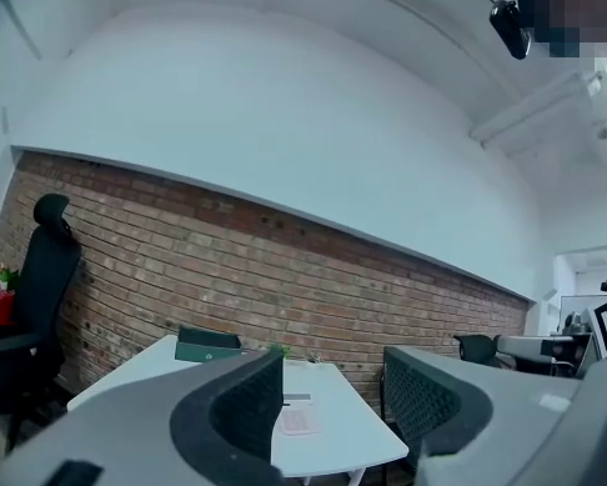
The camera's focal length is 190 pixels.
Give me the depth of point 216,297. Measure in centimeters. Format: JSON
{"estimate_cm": 85.3}
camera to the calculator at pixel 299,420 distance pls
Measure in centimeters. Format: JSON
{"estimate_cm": 39.8}
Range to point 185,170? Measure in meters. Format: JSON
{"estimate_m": 0.781}
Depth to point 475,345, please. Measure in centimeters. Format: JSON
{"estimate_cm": 66.7}
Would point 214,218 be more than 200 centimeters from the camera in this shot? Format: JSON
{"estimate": false}
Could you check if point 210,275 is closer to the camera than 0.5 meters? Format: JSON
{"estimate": false}
